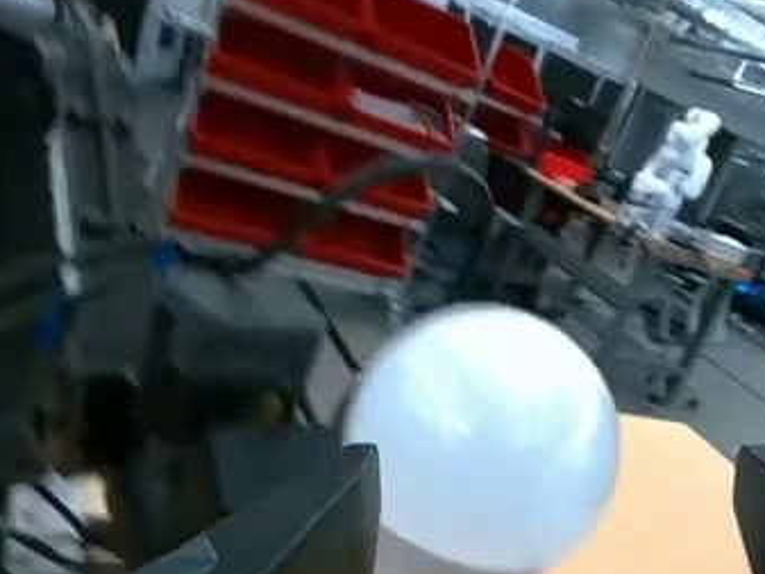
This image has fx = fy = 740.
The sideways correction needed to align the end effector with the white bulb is 0.012m to the left.
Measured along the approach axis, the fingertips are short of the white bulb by 0.035m.
